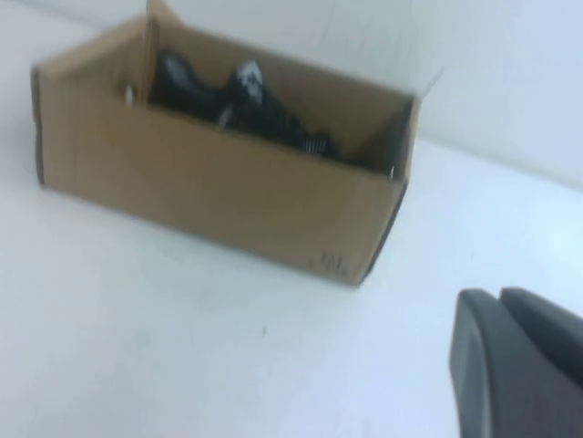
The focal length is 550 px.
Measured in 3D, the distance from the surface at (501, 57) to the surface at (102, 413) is 62.9 centimetres.
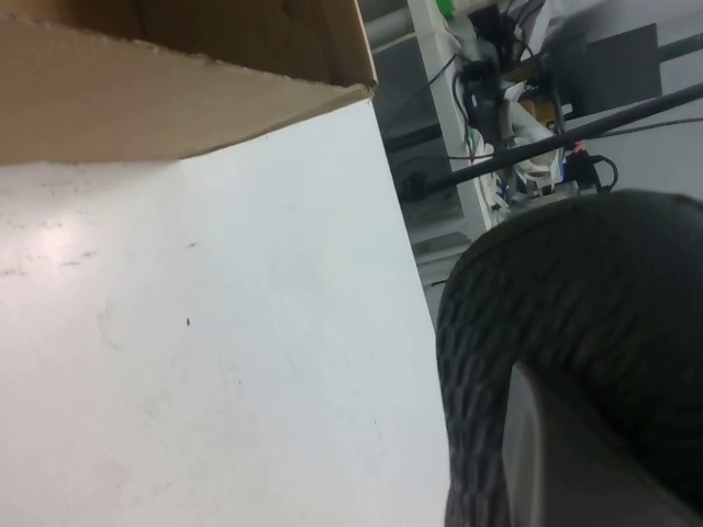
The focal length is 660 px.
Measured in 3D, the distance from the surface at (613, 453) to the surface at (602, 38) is 178.9 centimetres.
